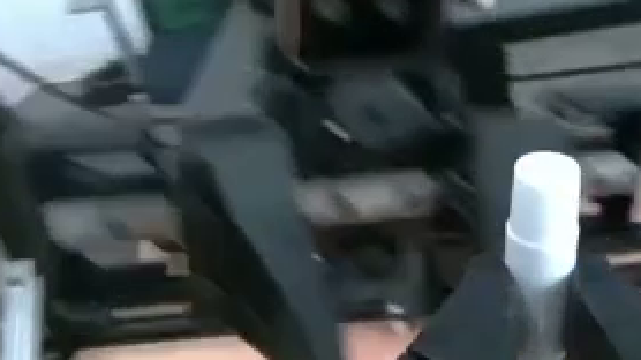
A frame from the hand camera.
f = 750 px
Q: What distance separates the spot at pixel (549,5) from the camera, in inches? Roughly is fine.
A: About 35 in from the camera.
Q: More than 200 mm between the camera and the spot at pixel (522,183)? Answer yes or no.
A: No
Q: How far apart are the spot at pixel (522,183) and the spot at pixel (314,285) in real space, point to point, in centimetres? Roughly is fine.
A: ~8 cm
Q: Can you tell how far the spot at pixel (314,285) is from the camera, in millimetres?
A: It's 160 mm away.
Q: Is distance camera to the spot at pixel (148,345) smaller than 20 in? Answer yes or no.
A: No
